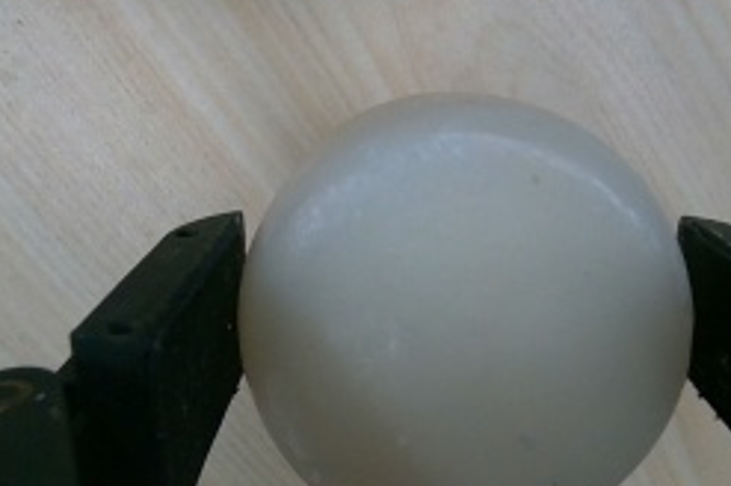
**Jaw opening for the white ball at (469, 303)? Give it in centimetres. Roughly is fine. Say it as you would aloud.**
Six centimetres.

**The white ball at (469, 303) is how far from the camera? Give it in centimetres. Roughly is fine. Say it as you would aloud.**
Eight centimetres.

